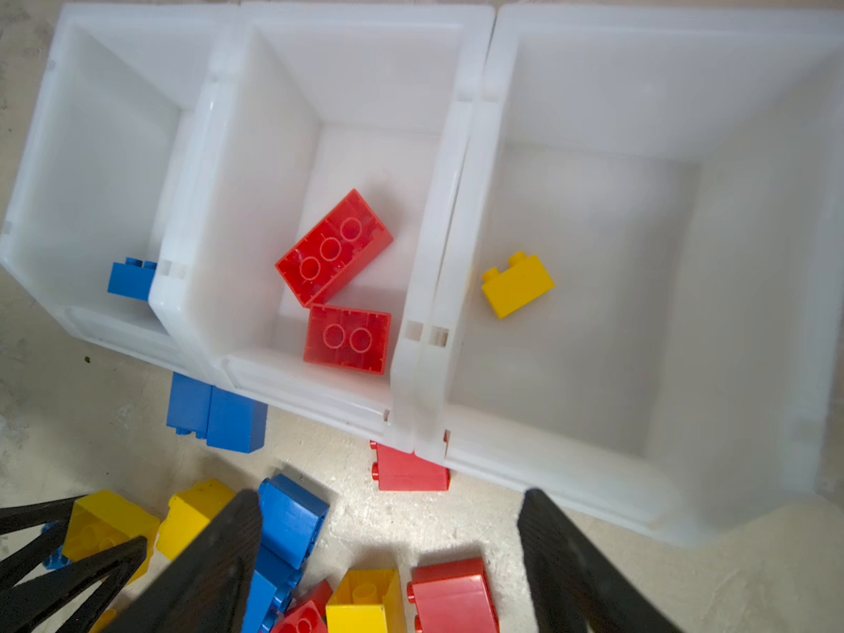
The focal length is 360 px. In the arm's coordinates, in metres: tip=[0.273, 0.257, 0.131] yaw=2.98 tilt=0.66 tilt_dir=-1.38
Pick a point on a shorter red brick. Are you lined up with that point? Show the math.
Shorter red brick: at (347, 339)
Where the gripper would land if it went straight down: (429, 450)
Offset right in the image ~ -0.047 m
Offset up in the image ~ 0.050 m
Image right, in the arm's axes = (cos(yaw), sin(yaw)) = (cos(2.98), sin(2.98)) = (-0.987, 0.161)
Image up, in the arm's axes = (-sin(yaw), cos(yaw)) = (-0.161, -0.987)
Move = offset right * image right + offset up * image up = -0.047 * (-0.987, 0.161) + 0.050 * (-0.161, -0.987) = (0.038, -0.057) m
Goal = tip + move = (0.273, 0.257) + (0.038, -0.057) = (0.311, 0.200) m
Length of the move = sqrt(0.038**2 + (-0.057)**2) = 0.069 m
Lined up (within 0.02 m)? 0.069 >= 0.02, so no
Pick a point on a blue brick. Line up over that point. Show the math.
Blue brick: at (131, 280)
Where the gripper would land if it went straight down: (429, 450)
Offset right in the image ~ -0.192 m
Offset up in the image ~ 0.088 m
Image right, in the arm's axes = (cos(yaw), sin(yaw)) = (cos(2.98), sin(2.98)) = (-0.987, 0.161)
Image up, in the arm's axes = (-sin(yaw), cos(yaw)) = (-0.161, -0.987)
Move = offset right * image right + offset up * image up = -0.192 * (-0.987, 0.161) + 0.088 * (-0.161, -0.987) = (0.175, -0.118) m
Goal = tip + move = (0.273, 0.257) + (0.175, -0.118) = (0.448, 0.139) m
Length of the move = sqrt(0.175**2 + (-0.118)**2) = 0.211 m
Lined up before moving (within 0.02 m)? 0.211 >= 0.02, so no
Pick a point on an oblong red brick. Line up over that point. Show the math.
Oblong red brick: at (334, 248)
Where the gripper would land if it went straight down: (429, 450)
Offset right in the image ~ -0.055 m
Offset up in the image ~ 0.100 m
Image right, in the arm's axes = (cos(yaw), sin(yaw)) = (cos(2.98), sin(2.98)) = (-0.987, 0.161)
Image up, in the arm's axes = (-sin(yaw), cos(yaw)) = (-0.161, -0.987)
Move = offset right * image right + offset up * image up = -0.055 * (-0.987, 0.161) + 0.100 * (-0.161, -0.987) = (0.038, -0.108) m
Goal = tip + move = (0.273, 0.257) + (0.038, -0.108) = (0.311, 0.149) m
Length of the move = sqrt(0.038**2 + (-0.108)**2) = 0.114 m
Lined up before moving (within 0.02 m)? 0.114 >= 0.02, so no
